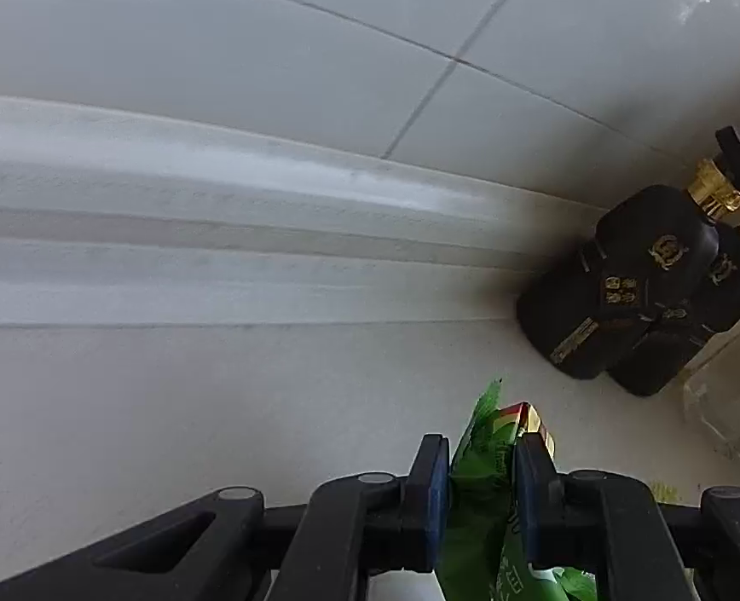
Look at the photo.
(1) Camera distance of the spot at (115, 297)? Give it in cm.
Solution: Approx. 18.3 cm
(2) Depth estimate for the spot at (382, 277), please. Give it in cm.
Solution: Approx. 25.1 cm
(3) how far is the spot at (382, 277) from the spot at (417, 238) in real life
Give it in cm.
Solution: Approx. 2.2 cm
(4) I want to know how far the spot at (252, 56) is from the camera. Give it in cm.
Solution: Approx. 15.7 cm
